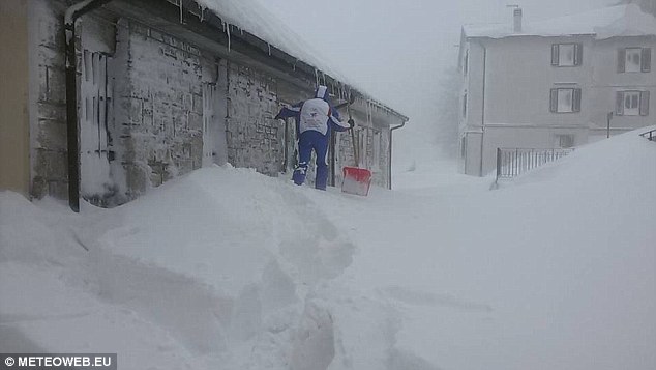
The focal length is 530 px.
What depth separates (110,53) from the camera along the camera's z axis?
15.1ft

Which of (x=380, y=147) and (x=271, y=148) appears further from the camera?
(x=380, y=147)

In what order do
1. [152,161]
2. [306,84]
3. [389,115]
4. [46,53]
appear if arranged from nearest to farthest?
[46,53] → [152,161] → [306,84] → [389,115]

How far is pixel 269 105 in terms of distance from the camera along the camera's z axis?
25.6 ft

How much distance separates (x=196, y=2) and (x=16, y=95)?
1554 mm

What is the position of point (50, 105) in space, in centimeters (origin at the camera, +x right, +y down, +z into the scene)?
(-196, -56, 374)

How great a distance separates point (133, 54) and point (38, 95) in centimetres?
128

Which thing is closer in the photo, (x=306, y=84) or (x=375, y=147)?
(x=306, y=84)

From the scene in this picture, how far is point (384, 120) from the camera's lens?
50.7 ft

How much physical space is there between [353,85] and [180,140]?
5206mm

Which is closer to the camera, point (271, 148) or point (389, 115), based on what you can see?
point (271, 148)

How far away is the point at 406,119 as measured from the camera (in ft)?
52.2

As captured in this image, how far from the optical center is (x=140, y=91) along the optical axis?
4.84 meters

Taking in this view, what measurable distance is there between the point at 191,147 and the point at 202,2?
181 cm

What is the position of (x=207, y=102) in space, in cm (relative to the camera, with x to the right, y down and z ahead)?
(-144, -99, 632)

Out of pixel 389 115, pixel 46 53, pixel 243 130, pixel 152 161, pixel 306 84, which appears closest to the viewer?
pixel 46 53

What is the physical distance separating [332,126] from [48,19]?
412cm

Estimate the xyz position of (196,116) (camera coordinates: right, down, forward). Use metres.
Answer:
(-1.46, -0.76, 5.88)

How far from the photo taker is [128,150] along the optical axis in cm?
470

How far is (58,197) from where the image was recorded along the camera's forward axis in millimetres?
3801

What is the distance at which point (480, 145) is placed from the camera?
23547mm

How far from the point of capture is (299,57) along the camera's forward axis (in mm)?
6988

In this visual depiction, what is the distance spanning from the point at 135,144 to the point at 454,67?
1330 inches
